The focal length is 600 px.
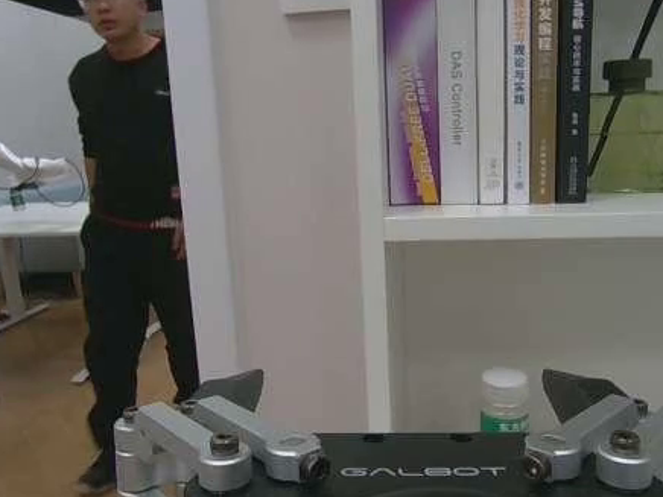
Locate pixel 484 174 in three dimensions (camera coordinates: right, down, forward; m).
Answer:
(0.124, -0.061, 0.480)

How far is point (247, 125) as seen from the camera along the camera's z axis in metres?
0.702

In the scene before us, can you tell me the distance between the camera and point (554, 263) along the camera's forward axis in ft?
2.185

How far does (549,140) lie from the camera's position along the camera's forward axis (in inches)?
18.25

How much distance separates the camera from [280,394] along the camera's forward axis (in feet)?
2.526

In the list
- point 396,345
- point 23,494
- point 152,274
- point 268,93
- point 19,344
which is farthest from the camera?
point 19,344

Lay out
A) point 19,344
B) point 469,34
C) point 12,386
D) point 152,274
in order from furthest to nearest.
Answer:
point 19,344 → point 12,386 → point 152,274 → point 469,34

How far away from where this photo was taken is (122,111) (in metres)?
1.570

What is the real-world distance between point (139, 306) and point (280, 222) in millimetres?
1227

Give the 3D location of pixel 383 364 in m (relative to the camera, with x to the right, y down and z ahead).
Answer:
(0.042, 0.091, 0.469)

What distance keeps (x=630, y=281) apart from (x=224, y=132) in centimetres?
49.7

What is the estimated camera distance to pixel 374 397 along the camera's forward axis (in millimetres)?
476

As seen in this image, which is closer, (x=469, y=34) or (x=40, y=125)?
(x=469, y=34)

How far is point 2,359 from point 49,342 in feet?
0.802

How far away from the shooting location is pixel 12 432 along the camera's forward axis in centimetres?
245.5

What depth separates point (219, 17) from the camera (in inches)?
26.81

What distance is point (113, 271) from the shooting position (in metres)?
1.746

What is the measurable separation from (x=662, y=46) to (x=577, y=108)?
0.235 metres

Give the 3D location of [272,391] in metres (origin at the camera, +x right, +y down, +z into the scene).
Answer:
(-0.073, 0.182, 0.770)

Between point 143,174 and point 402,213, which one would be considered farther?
point 143,174

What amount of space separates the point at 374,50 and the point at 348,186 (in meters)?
0.279

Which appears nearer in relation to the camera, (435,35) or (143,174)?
(435,35)

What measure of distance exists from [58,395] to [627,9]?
2785 millimetres
